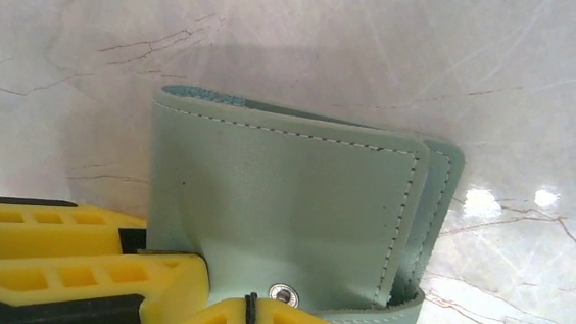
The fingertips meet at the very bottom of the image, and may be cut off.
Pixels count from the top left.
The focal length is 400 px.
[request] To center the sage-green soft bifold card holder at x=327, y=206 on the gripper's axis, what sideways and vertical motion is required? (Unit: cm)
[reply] 1.9 cm right / 2.1 cm up
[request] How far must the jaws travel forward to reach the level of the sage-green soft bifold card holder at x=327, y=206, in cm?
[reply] 1.6 cm
